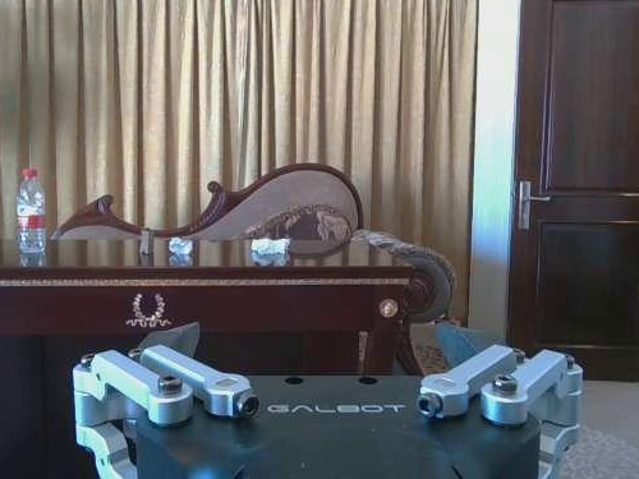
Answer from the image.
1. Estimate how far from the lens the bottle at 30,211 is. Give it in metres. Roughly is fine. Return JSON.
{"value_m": 1.2}
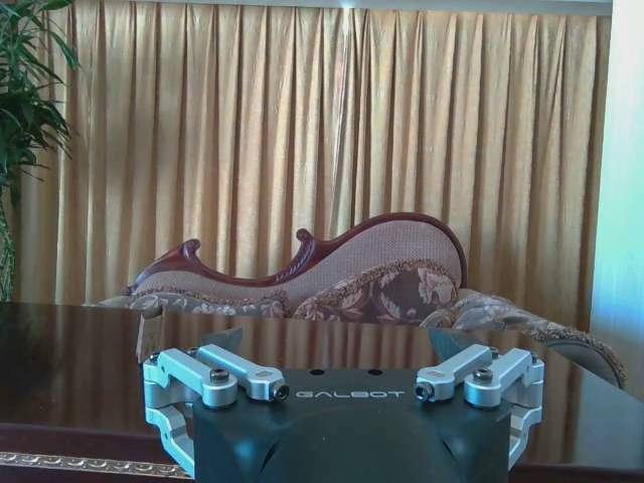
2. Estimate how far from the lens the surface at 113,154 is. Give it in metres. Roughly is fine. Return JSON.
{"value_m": 2.5}
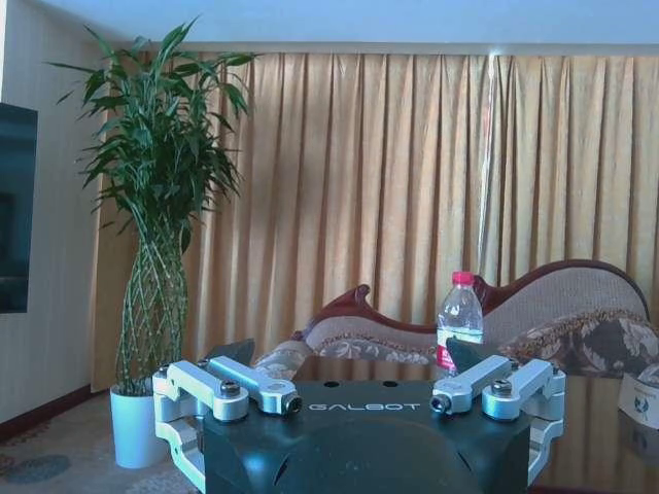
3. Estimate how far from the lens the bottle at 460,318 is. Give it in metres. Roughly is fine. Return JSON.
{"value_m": 0.6}
